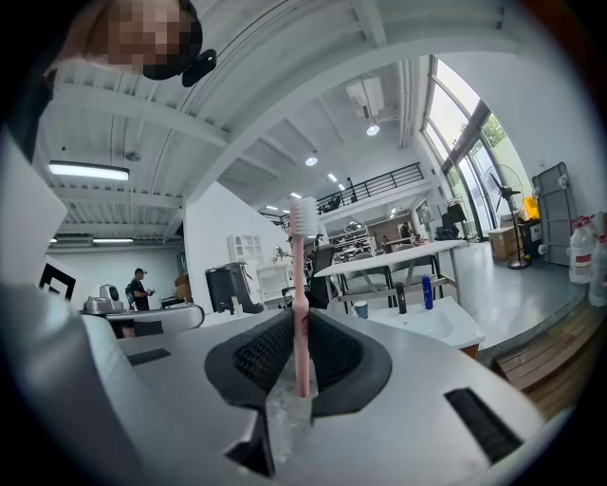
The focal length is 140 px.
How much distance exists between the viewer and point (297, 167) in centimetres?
701.6

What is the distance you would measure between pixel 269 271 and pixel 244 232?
2.565m

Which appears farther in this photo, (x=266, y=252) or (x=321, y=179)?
(x=321, y=179)

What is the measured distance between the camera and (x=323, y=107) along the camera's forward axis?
3.793m

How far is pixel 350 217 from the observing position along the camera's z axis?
6355mm

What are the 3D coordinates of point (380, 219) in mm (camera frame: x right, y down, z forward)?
(3460, -904, 5897)

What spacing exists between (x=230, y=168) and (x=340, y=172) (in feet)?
16.347

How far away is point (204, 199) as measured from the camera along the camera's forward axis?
3.011m

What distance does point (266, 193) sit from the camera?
25.067 ft

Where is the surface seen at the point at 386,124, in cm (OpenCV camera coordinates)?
(332.4, -460.1, 431.0)

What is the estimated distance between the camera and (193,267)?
2.072 metres

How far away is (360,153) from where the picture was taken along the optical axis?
218.44 inches

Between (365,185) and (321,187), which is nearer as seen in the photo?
(365,185)

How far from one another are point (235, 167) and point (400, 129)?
6905 mm

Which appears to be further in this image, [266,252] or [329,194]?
[329,194]

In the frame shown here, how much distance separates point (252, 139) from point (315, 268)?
1564 mm

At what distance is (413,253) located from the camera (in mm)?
904

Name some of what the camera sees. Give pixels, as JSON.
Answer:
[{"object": "counter", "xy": [446, 327]}, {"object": "pink toothbrush", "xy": [299, 286]}]
